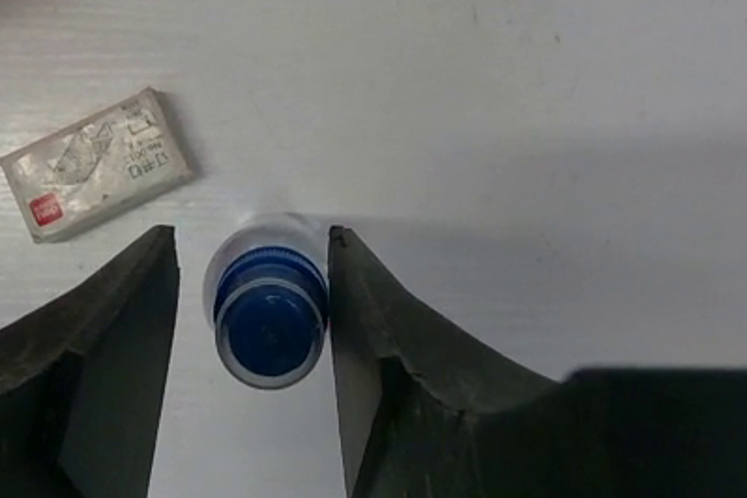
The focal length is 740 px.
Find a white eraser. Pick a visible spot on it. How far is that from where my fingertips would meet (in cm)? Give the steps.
Where the fingertips would meet: pixel (249, 246), depth ≈ 14.9 cm
White eraser: pixel (98, 163), depth ≈ 22.7 cm
Forward = object depth - fingertip depth = 22.7 - 14.9 = 7.8 cm
Right of the fingertips ≈ -5.0 cm
Down from the fingertips ≈ -1.5 cm
Straight-line distance = √(forward² + right² + down²) = √(7.8² + (-5.0)² + (-1.5)²) = 9.4 cm
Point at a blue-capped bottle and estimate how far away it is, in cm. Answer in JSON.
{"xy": [266, 311], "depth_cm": 11.8}
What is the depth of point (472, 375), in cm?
7.6
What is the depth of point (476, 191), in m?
0.242
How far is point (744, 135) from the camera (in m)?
0.242
